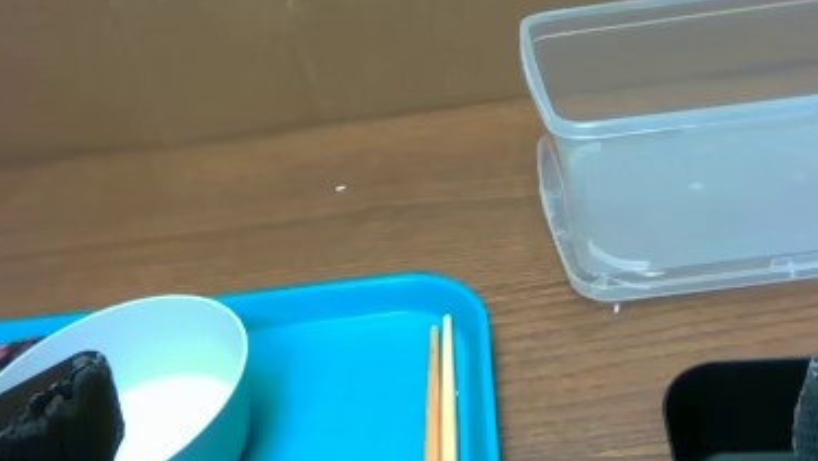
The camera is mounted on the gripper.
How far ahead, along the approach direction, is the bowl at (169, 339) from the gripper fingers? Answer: 20.8 cm or so.
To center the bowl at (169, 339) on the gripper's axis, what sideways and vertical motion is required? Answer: Move 14.4 cm left and 17.2 cm down.
